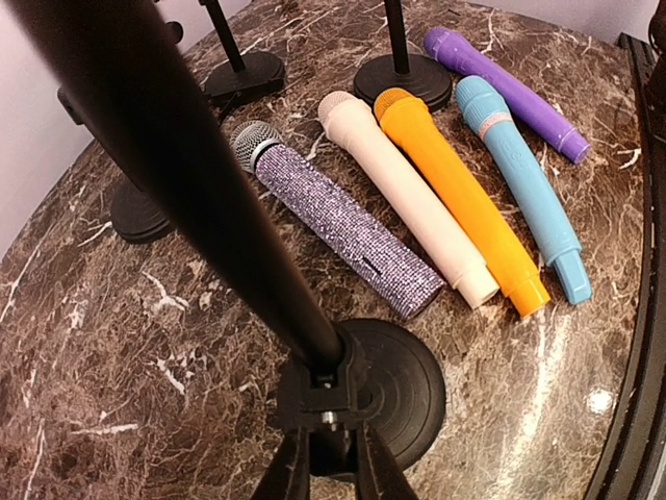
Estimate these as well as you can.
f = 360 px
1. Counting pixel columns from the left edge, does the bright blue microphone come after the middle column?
yes
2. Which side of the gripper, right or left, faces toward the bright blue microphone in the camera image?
right
